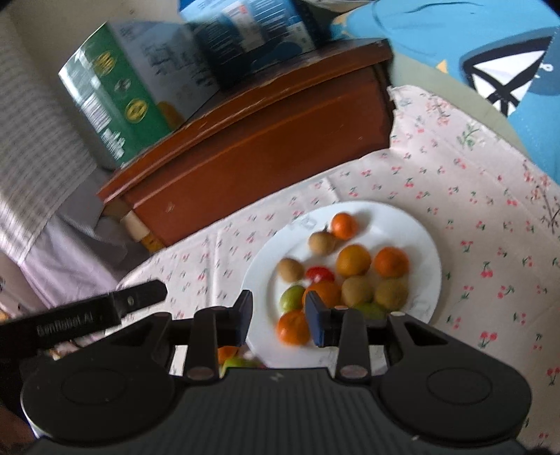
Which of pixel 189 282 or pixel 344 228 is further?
pixel 189 282

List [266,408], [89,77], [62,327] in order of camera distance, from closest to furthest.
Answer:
[266,408] → [62,327] → [89,77]

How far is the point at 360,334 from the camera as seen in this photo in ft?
0.248

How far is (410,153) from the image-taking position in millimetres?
320

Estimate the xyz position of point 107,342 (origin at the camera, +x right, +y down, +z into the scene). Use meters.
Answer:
(-0.051, 0.032, 0.062)

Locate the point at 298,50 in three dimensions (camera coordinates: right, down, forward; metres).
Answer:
(0.043, -0.361, 0.415)

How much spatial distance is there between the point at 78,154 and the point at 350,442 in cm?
76.1

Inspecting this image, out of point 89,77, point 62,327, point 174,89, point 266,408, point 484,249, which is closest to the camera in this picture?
point 266,408

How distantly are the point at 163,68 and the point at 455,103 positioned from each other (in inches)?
15.33

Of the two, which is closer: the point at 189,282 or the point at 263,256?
the point at 263,256

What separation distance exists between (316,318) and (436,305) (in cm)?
15.0

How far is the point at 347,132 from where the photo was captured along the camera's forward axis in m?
0.347

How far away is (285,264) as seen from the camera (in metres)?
0.261

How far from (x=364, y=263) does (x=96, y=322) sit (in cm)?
21.0

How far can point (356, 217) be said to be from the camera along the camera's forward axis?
0.285 m

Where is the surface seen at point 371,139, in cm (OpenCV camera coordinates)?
(14.4, -14.5, 35.6)

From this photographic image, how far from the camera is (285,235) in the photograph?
314 mm

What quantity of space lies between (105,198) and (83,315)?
324mm

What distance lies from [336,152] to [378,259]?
209 mm

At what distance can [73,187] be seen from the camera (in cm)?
48.2

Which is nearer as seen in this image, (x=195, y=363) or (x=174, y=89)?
(x=195, y=363)

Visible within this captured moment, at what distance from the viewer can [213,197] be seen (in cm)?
39.4

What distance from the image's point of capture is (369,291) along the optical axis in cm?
20.6
